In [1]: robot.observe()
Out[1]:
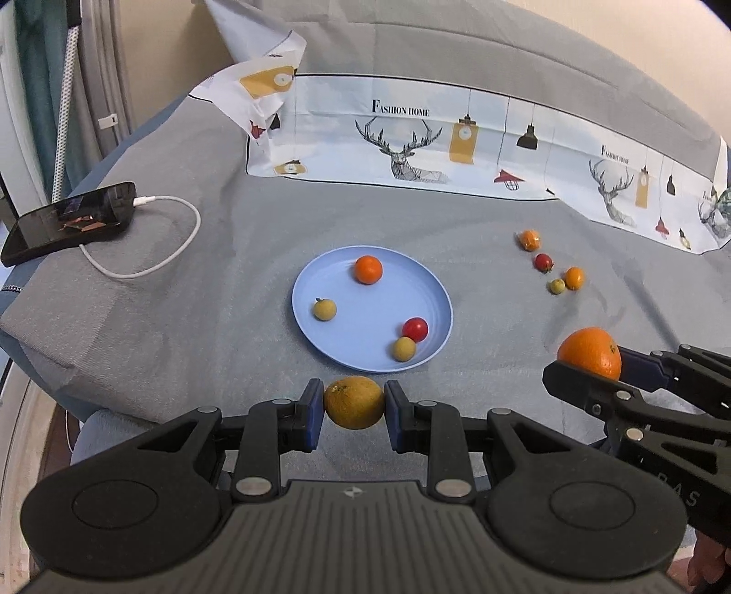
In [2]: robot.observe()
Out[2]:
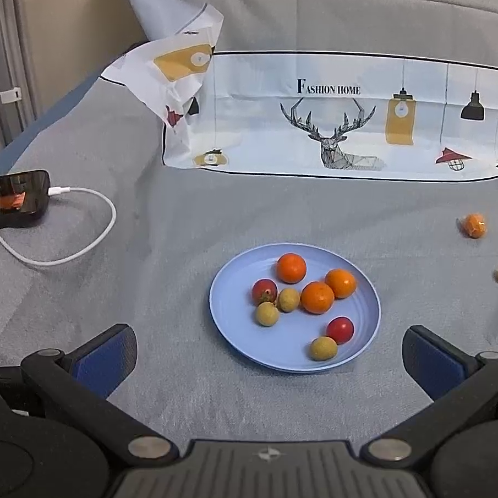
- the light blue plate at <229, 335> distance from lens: 43.6 cm.
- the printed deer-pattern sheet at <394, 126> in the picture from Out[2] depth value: 81.2 cm.
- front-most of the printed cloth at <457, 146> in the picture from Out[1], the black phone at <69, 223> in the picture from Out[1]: The black phone.
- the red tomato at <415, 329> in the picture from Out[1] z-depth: 39.0 cm.
